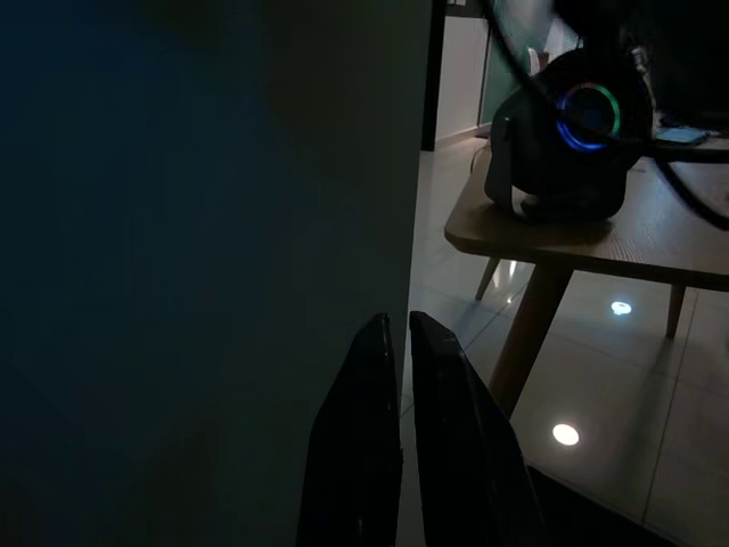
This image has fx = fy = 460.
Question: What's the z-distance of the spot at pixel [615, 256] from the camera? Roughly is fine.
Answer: 48cm

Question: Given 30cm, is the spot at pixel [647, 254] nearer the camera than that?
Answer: No

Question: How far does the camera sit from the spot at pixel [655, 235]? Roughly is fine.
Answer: 51cm

